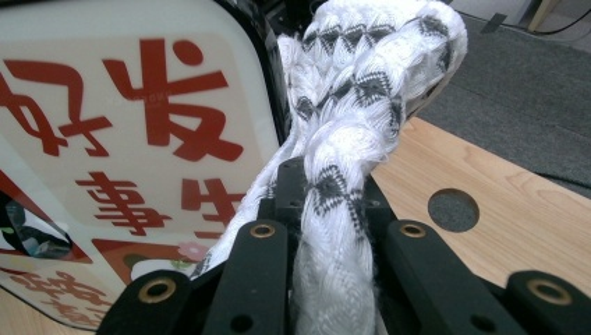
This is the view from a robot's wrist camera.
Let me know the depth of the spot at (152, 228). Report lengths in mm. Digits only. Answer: 169
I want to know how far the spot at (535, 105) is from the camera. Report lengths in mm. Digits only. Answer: 1075
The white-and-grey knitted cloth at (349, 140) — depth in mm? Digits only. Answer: 79
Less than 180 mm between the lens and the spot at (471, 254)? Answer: No
